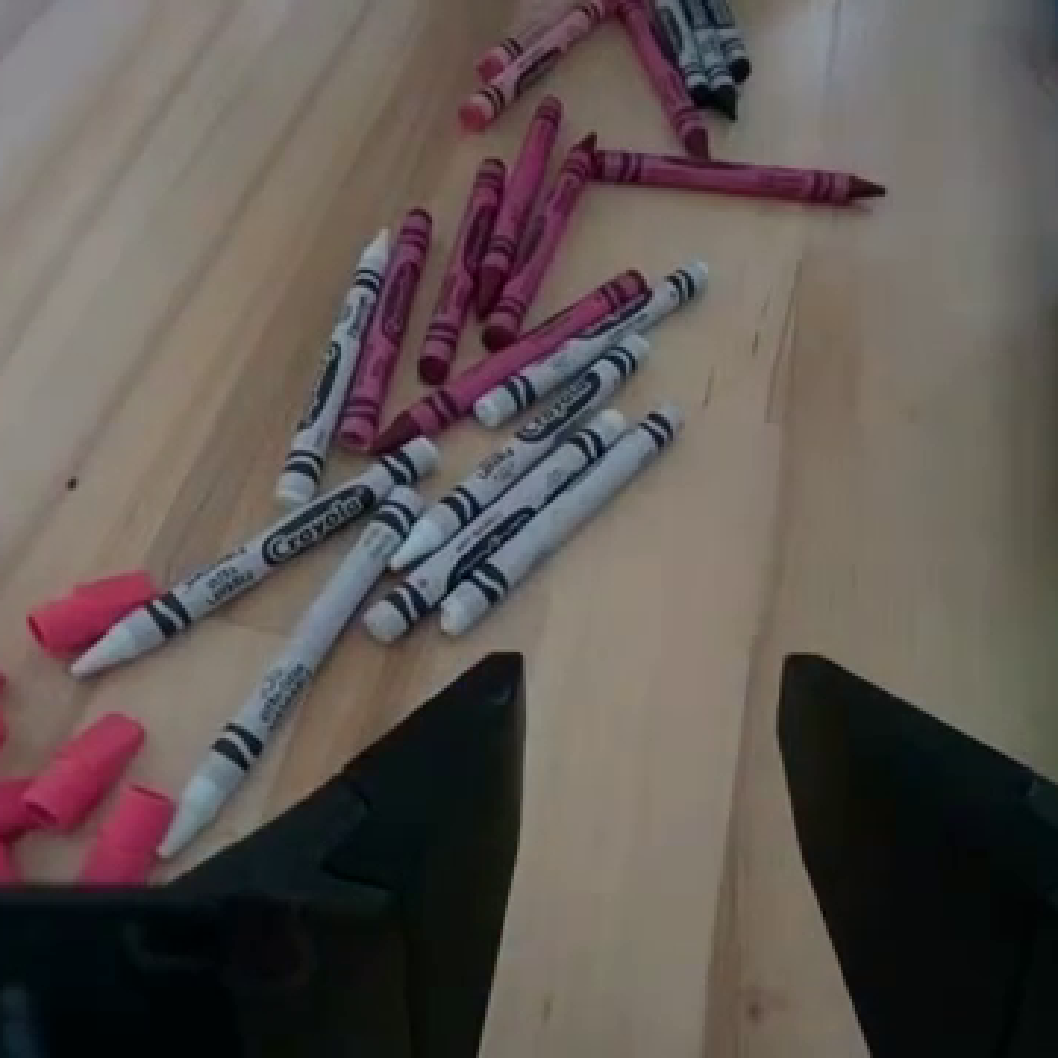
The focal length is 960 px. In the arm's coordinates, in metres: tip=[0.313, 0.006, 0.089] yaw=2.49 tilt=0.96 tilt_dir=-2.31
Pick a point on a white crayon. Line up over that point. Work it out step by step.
White crayon: at (245, 739)
Where the gripper would land: (571, 903)
Gap right in the image ≈ -0.066 m
Gap up in the image ≈ 0.029 m
Image right, in the arm's axes = (cos(yaw), sin(yaw)) = (cos(2.49), sin(2.49)) = (-0.795, 0.606)
Image up, in the arm's axes = (-sin(yaw), cos(yaw)) = (-0.606, -0.795)
Move = gap right * image right + gap up * image up = -0.066 * (-0.795, 0.606) + 0.029 * (-0.606, -0.795) = (0.035, -0.063) m
New position = tip + move = (0.313, 0.006) + (0.035, -0.063) = (0.348, -0.057) m
Length of the move = sqrt(0.035^2 + (-0.063)^2) = 0.072 m
Lined up before moving (within 0.02 m)? 0.072 >= 0.02, so no
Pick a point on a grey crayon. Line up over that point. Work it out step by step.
Grey crayon: at (583, 498)
Where the gripper would land: (571, 903)
Gap right in the image ≈ 0.001 m
Gap up in the image ≈ 0.089 m
Image right, in the arm's axes = (cos(yaw), sin(yaw)) = (cos(2.49), sin(2.49)) = (-0.795, 0.606)
Image up, in the arm's axes = (-sin(yaw), cos(yaw)) = (-0.606, -0.795)
Move = gap right * image right + gap up * image up = 0.001 * (-0.795, 0.606) + 0.089 * (-0.606, -0.795) = (-0.055, -0.070) m
New position = tip + move = (0.313, 0.006) + (-0.055, -0.070) = (0.258, -0.064) m
Length of the move = sqrt((-0.055)^2 + (-0.070)^2) = 0.089 m
Lined up before moving (within 0.02 m)? 0.089 >= 0.02, so no
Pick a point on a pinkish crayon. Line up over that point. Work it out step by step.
Pinkish crayon: at (412, 233)
Where the gripper would land: (571, 903)
Gap right in the image ≈ -0.046 m
Gap up in the image ≈ 0.172 m
Image right, in the arm's axes = (cos(yaw), sin(yaw)) = (cos(2.49), sin(2.49)) = (-0.795, 0.606)
Image up, in the arm's axes = (-sin(yaw), cos(yaw)) = (-0.606, -0.795)
Move = gap right * image right + gap up * image up = -0.046 * (-0.795, 0.606) + 0.172 * (-0.606, -0.795) = (-0.068, -0.165) m
New position = tip + move = (0.313, 0.006) + (-0.068, -0.165) = (0.245, -0.159) m
Length of the move = sqrt((-0.068)^2 + (-0.165)^2) = 0.178 m
Lined up before moving (within 0.02 m)? 0.178 >= 0.02, so no
